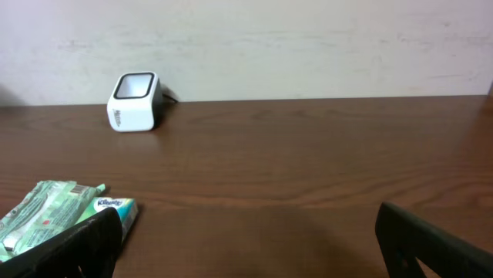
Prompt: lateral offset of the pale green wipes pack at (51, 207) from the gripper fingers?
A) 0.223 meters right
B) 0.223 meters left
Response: B

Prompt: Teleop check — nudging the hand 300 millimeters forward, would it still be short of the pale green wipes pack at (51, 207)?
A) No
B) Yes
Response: A

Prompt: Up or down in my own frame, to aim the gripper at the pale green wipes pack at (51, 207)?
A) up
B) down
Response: B

